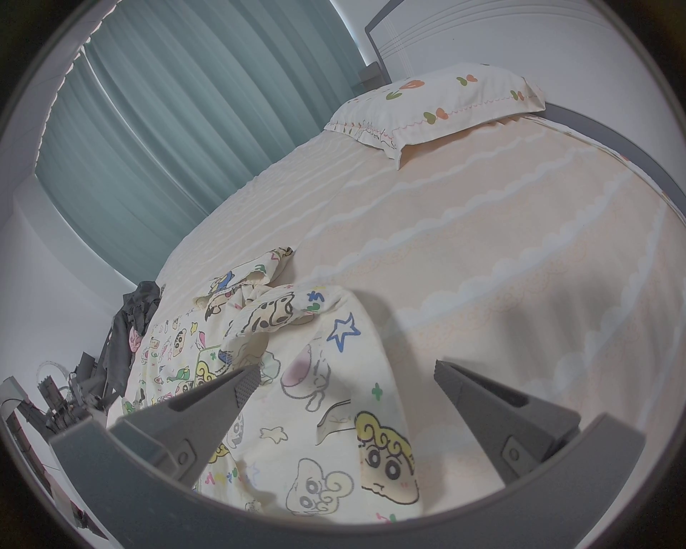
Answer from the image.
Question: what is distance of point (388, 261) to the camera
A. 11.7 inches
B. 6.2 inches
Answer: B

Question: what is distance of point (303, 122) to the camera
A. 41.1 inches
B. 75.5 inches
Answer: A

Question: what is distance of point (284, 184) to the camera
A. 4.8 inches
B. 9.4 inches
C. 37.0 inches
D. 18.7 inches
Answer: D

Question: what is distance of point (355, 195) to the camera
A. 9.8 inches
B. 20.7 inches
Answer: A

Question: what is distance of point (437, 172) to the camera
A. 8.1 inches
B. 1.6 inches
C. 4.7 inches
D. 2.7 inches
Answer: A

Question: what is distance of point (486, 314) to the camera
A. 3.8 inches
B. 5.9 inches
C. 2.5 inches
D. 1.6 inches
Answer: A

